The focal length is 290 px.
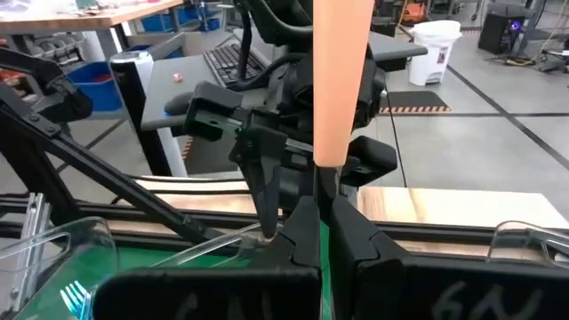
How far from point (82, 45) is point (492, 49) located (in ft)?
17.576

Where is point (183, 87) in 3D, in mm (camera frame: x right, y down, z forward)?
(-304, -219, 835)

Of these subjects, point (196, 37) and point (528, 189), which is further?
point (196, 37)

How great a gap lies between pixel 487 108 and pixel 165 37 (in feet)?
10.056

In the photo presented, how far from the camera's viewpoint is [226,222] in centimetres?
45.6

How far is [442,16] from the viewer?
4.482 m

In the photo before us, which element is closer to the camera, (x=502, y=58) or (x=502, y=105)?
(x=502, y=105)

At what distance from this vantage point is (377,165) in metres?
0.255

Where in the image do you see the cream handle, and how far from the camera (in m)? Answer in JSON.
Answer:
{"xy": [336, 152], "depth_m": 0.098}

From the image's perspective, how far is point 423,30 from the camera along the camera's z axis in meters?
2.974

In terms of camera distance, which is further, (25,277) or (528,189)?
(528,189)

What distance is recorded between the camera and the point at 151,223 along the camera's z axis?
467mm

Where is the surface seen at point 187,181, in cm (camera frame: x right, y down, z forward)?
(-19.6, 3.9, 55.9)

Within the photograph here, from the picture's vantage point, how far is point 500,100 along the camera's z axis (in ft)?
9.551

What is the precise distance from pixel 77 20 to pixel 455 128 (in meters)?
2.817

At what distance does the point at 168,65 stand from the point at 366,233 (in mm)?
1132

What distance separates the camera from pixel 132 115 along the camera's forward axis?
1155 millimetres

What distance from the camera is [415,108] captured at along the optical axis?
2.780 metres
